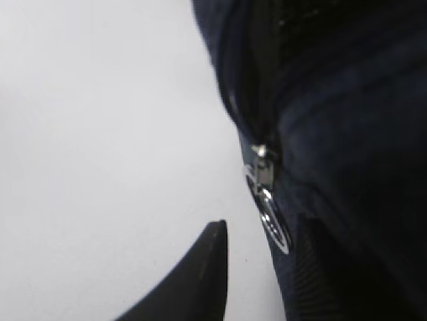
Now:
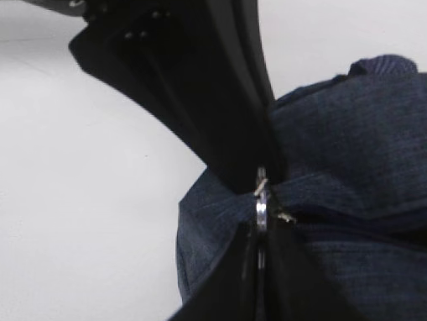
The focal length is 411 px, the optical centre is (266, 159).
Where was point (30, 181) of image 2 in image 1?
[57, 65]
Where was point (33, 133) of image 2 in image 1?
[58, 10]
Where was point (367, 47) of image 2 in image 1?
out of view
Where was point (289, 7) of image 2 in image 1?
out of view
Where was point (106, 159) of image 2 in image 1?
[148, 31]
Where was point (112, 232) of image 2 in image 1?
[161, 119]
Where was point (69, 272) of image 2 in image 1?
[109, 172]
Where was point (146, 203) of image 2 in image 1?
[201, 81]
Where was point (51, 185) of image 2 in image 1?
[82, 68]
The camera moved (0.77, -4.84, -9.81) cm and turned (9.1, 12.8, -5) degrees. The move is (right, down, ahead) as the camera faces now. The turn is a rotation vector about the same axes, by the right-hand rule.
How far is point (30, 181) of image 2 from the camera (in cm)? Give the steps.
Match in image 1: (57, 65)
Lens distortion: small
With the camera's turn undone = (57, 65) rotated by (-9.1, -12.8, 5) degrees = (-59, 99)
Disparity in x = -59 − 30 = -89 px
Pixels from centre = -59 − 266 = -325 px
Depth = (focal length × move right − pixels from centre × move ahead) / disparity = (411 × 0.77 − (-325) × (-9.81)) / (-89) = (316.47 − 3188.25) / (-89) = -2871.78 / (-89) = 32.3 cm
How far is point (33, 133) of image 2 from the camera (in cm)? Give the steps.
Match in image 1: (58, 10)
Lens distortion: small
With the camera's turn undone = (58, 10) rotated by (-9.1, -12.8, 5) degrees = (-46, 41)
Disparity in y = 41 − 133 = -92 px
Pixels from centre = 41 − 159 = -118 px
Depth = (focal length × move down − pixels from centre × move ahead) / disparity = (411 × (-4.84) − (-118) × (-9.81)) / (-92) = (-1989.24 − 1157.58) / (-92) = -3146.82 / (-92) = 34.2 cm
